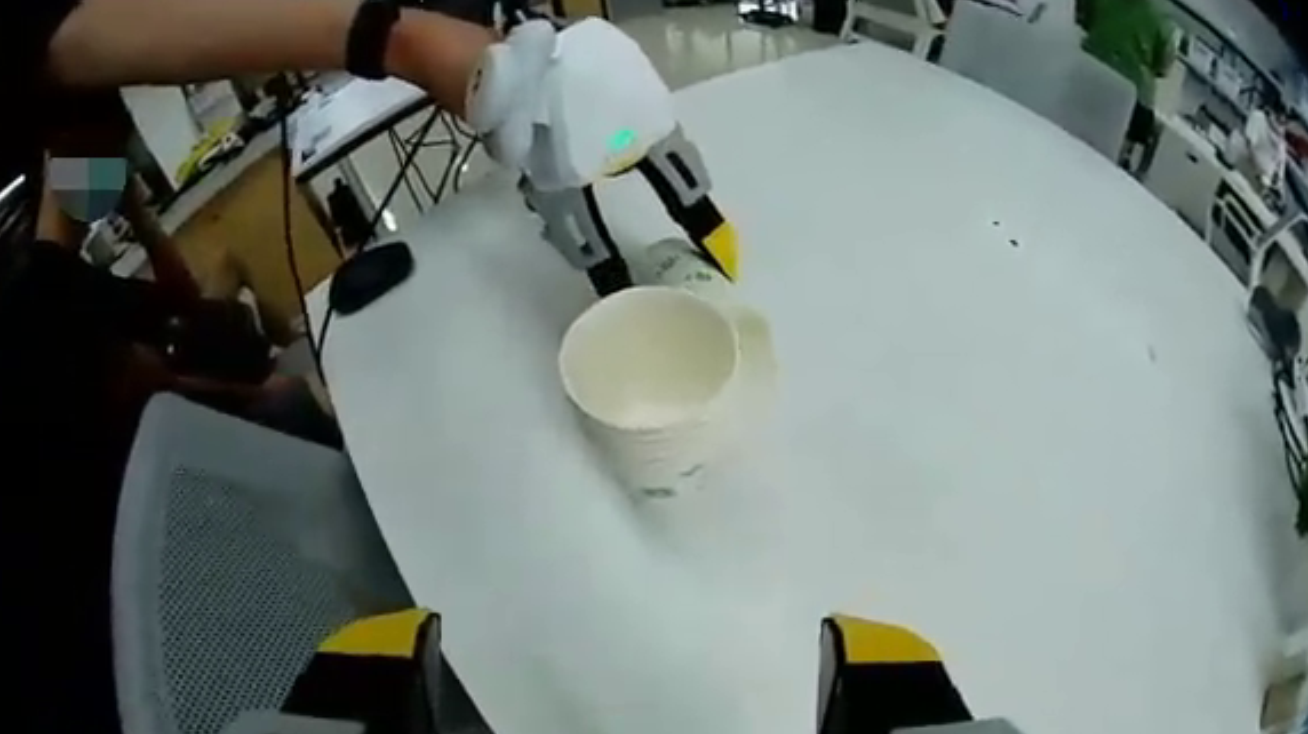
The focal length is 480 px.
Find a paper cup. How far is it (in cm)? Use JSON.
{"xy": [648, 360], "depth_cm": 22.7}
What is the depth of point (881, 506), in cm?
24.9
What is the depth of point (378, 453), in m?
0.319
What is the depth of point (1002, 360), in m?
0.289
